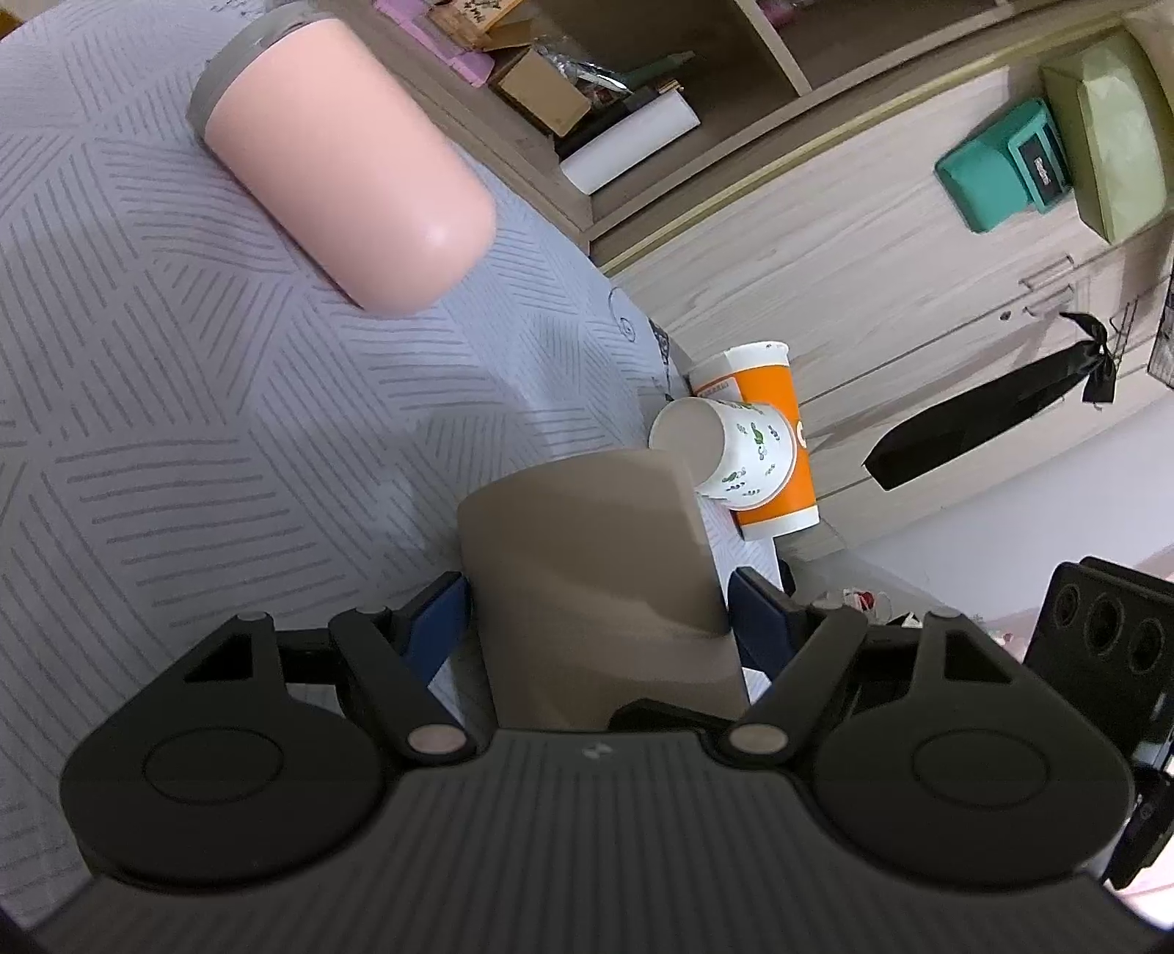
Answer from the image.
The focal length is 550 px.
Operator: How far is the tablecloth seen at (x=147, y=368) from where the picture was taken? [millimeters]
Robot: 110 millimeters
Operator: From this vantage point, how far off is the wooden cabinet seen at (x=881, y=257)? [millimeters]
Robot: 589 millimeters
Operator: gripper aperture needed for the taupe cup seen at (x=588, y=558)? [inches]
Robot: 2.6 inches
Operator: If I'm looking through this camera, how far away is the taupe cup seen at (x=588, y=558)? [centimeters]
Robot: 12.9 centimeters
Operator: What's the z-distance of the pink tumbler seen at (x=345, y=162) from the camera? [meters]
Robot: 0.136 meters
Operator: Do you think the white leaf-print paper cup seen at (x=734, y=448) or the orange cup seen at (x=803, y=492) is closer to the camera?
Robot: the white leaf-print paper cup
